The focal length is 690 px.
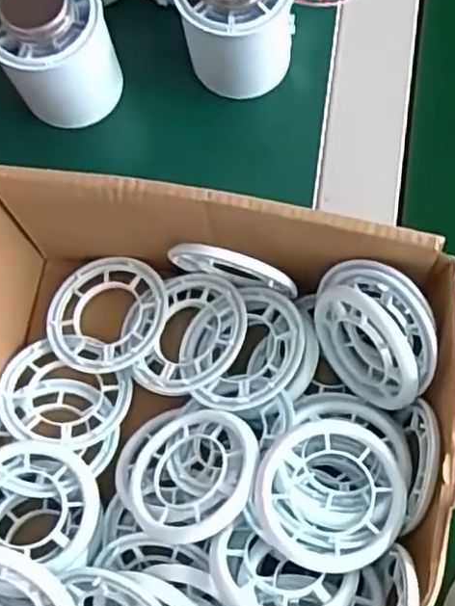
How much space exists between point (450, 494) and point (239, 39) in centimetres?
21.4

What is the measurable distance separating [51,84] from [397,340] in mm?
197

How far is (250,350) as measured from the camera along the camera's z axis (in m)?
0.316

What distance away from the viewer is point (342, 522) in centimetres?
25.3

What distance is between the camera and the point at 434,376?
0.265 meters

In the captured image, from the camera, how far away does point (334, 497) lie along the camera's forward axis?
10.25 inches

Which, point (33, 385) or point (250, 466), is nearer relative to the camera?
point (250, 466)

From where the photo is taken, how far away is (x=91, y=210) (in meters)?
0.292

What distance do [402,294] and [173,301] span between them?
111 mm

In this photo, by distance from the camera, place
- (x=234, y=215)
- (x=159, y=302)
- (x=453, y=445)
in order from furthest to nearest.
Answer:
(x=159, y=302) → (x=234, y=215) → (x=453, y=445)

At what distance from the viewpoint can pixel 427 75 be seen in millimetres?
1670

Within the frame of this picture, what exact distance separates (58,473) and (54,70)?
17.7 cm

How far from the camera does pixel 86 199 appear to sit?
0.286m

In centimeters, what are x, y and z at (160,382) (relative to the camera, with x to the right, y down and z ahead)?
(-2.9, 3.5, 30.0)

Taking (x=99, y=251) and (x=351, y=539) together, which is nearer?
(x=351, y=539)

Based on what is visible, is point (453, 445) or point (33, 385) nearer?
point (453, 445)

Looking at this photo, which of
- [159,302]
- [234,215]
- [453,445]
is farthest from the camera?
[159,302]

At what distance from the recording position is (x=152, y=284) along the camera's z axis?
325mm

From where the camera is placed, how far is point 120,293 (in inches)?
13.15

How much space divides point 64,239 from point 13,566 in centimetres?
14.5

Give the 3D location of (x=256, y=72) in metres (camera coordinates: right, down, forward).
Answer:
(0.015, -0.107, 0.340)

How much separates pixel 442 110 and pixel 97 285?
5.248 feet

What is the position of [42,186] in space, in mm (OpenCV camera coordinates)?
(-72, -44, 283)
